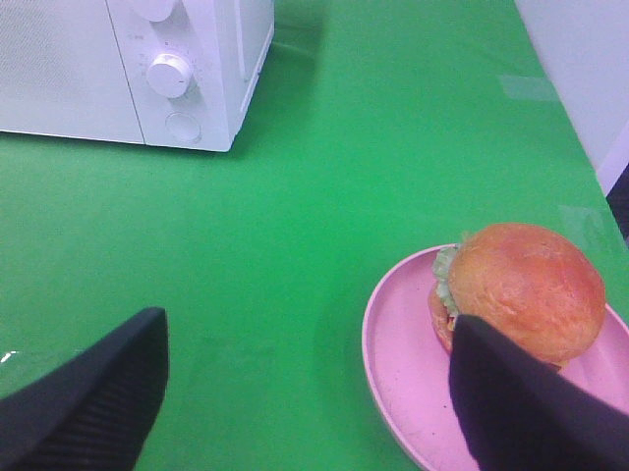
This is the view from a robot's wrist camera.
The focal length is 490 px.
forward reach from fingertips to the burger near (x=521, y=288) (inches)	6.5
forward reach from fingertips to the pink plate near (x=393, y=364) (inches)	7.9
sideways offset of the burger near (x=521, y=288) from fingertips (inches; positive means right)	5.1
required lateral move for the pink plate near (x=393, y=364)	right
